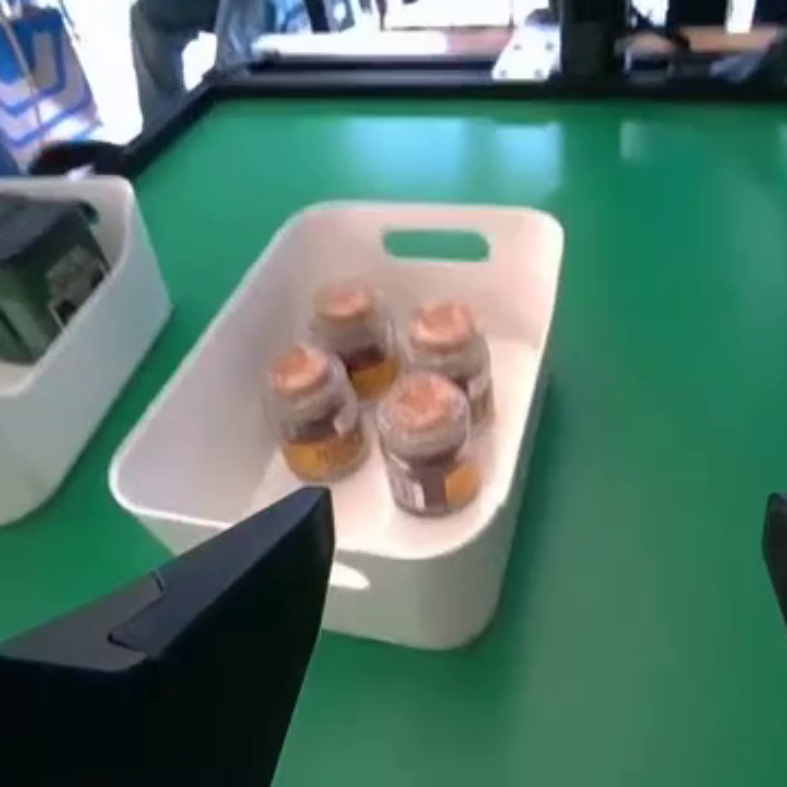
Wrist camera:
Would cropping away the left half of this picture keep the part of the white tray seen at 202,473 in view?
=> no
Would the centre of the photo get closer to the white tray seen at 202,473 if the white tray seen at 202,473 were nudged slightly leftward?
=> no
